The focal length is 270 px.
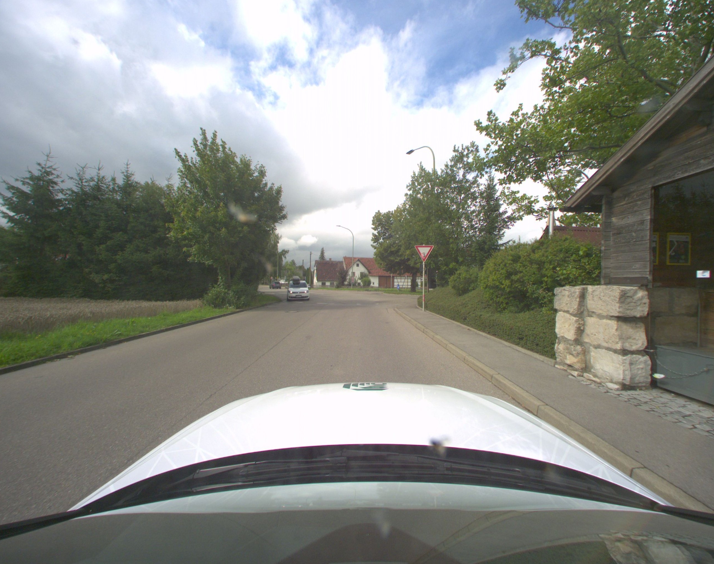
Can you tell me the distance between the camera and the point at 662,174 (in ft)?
10.6

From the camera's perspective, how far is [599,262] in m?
3.97

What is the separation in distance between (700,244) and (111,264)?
23.7 m

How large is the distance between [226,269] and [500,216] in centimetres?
1541

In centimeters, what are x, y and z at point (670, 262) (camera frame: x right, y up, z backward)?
(468, 29, -392)

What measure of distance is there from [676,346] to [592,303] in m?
1.16

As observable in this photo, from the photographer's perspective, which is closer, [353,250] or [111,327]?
[111,327]

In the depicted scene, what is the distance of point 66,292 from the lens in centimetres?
1730

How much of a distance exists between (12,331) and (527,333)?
440 inches

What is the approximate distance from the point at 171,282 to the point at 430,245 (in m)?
17.0

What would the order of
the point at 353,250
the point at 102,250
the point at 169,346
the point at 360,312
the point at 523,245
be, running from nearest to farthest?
the point at 523,245, the point at 169,346, the point at 360,312, the point at 102,250, the point at 353,250

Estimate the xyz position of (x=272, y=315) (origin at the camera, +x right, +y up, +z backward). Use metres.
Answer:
(-3.89, -1.53, -12.52)

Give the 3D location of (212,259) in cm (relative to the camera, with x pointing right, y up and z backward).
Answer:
(-825, 127, -1551)

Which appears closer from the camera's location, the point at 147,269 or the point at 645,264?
the point at 645,264

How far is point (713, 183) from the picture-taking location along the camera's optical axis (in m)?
3.77

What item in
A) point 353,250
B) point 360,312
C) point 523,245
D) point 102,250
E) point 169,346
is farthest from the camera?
point 353,250

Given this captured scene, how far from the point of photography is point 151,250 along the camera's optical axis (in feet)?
61.2

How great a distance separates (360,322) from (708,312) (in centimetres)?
790

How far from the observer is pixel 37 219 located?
56.0 ft

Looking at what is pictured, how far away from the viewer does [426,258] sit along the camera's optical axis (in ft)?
39.9

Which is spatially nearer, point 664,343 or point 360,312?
point 664,343

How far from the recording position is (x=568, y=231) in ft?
22.2

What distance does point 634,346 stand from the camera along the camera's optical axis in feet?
11.3
